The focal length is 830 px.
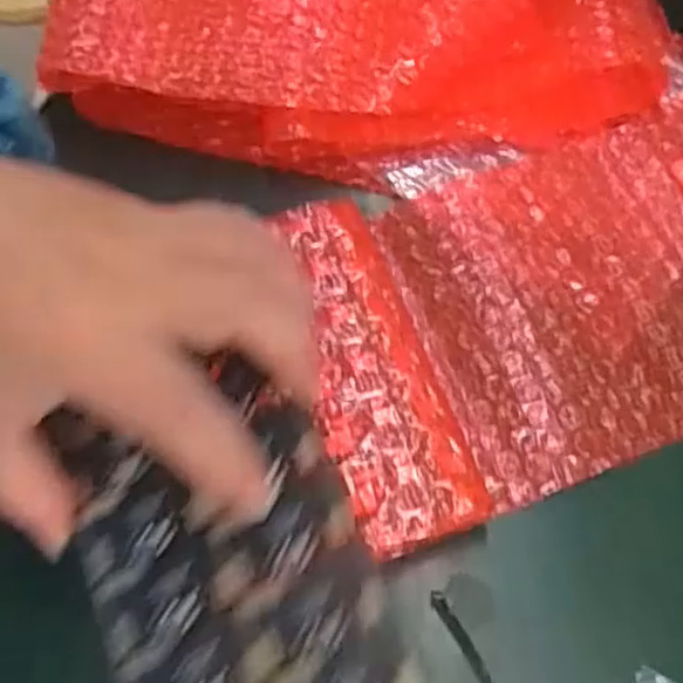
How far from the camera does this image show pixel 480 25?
1.177ft

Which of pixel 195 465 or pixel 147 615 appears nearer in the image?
pixel 195 465

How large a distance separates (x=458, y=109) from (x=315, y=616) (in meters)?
0.234

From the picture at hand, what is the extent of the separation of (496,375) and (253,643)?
5.46 inches

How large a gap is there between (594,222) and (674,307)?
1.98 inches

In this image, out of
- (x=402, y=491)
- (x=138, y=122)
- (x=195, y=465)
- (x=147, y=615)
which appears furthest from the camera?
(x=138, y=122)

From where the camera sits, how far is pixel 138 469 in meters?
0.259

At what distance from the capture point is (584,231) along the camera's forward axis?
1.144 feet

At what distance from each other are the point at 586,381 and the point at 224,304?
0.158 meters

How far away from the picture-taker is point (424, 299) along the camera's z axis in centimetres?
34.5

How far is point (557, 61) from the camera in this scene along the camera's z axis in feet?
1.183

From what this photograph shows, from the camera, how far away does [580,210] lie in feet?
1.157

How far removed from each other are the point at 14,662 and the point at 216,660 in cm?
7.9

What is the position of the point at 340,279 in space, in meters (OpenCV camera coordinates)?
(0.000, -0.025, 0.326)

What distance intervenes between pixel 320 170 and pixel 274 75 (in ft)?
0.155

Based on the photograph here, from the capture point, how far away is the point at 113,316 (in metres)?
0.225

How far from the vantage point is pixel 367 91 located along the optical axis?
35.9 cm

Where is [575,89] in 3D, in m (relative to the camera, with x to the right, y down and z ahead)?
(0.107, -0.115, 0.360)

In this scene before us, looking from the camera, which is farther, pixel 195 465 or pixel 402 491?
pixel 402 491

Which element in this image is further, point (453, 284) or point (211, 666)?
point (453, 284)

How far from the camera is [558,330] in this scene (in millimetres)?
329

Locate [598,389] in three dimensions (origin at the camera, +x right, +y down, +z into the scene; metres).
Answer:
(0.101, 0.019, 0.319)

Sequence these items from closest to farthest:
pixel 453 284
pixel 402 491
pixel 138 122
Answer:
pixel 402 491, pixel 453 284, pixel 138 122
